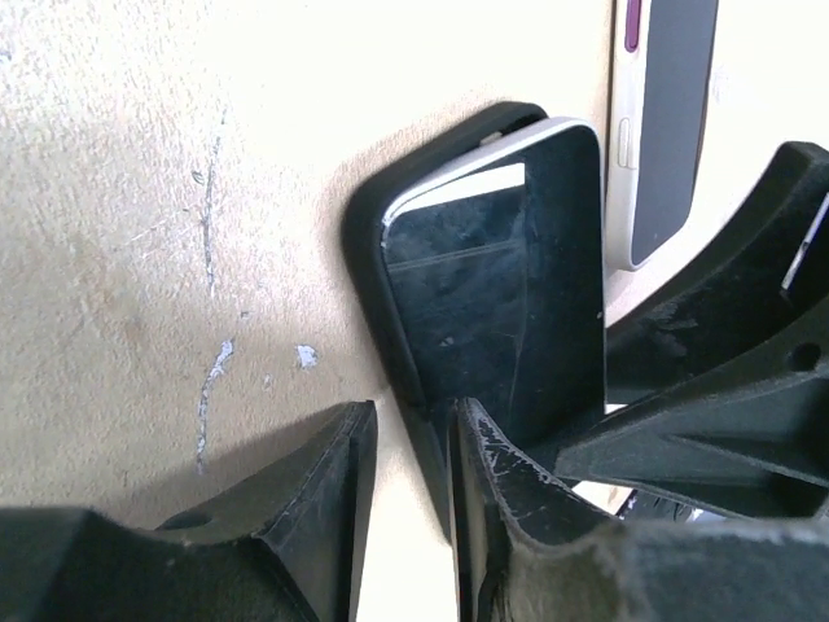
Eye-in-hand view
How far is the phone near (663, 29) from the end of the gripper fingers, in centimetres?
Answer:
around 16.3 cm
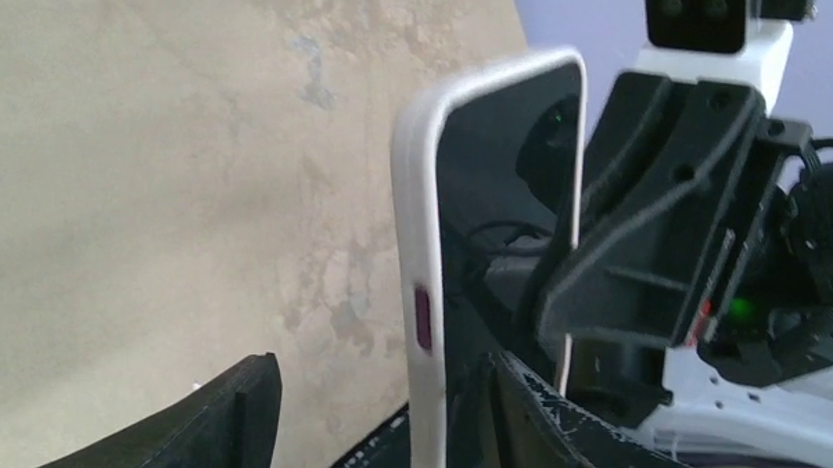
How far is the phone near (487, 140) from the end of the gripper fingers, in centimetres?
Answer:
around 6.0 cm
